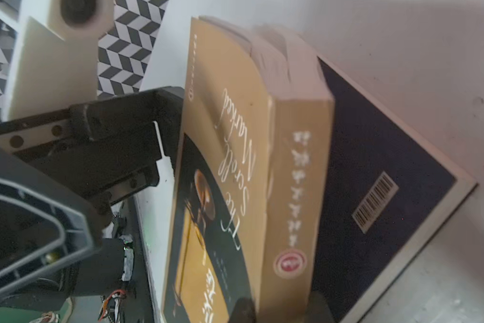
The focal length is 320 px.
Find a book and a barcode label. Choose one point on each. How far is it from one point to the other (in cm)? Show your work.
Book: pixel (222, 251), depth ≈ 11.6 cm
Barcode label: pixel (378, 197), depth ≈ 14.4 cm
Offset across the image ≈ 6.8 cm
Depth offset = 14.4 − 11.6 = 2.8 cm
Straight-line distance = √(offset across the image² + depth offset²) = √(6.8² + 2.8²) = 7.4 cm
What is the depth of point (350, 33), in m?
0.183
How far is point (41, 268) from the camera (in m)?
0.122
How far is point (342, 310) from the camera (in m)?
0.148
